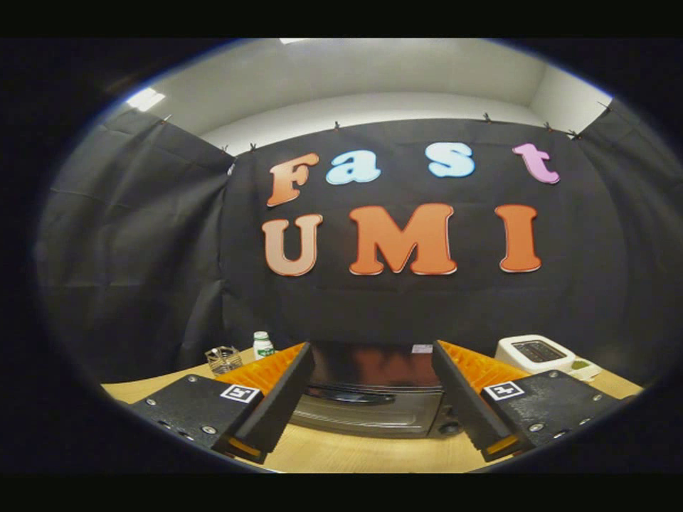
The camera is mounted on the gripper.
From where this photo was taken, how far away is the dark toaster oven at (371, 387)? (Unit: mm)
273 millimeters, roughly.
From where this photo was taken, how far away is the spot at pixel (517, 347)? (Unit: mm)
356 millimeters, roughly.
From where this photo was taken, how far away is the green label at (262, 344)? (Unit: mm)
538 millimeters, roughly.
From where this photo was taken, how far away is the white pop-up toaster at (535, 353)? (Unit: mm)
296 millimeters, roughly.
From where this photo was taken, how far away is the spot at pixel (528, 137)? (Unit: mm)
648 millimeters, roughly.
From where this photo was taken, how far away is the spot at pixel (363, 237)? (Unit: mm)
840 millimeters, roughly.
